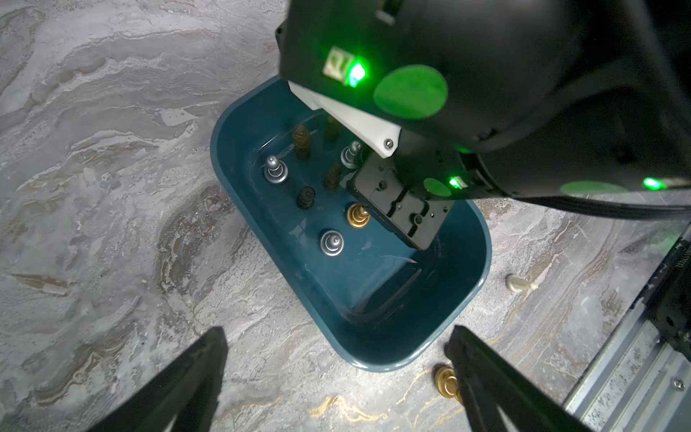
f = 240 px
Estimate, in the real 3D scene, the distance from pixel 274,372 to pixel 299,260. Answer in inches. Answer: About 3.9 inches.
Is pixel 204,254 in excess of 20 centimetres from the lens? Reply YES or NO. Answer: YES.
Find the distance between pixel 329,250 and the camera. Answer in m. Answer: About 0.242 metres.
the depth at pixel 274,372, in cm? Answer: About 22.6 centimetres.
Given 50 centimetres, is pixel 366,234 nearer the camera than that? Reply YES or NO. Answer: YES.
